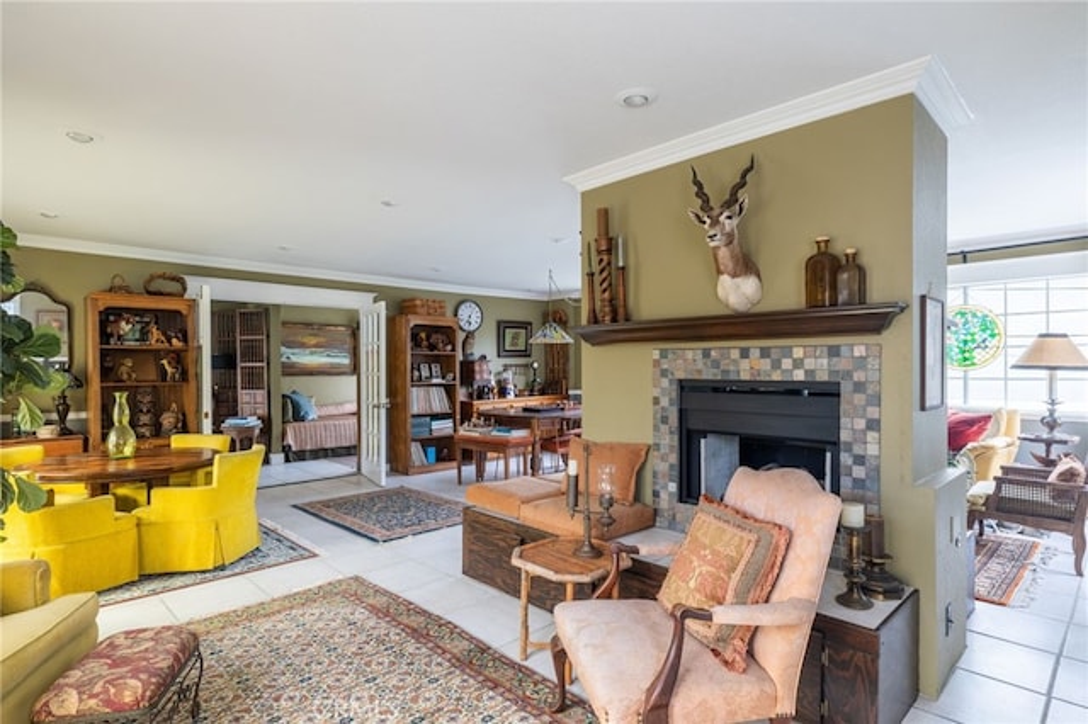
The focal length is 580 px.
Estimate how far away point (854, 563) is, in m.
2.23
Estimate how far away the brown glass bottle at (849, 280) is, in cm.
252.7
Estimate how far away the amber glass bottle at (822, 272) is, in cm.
259.6
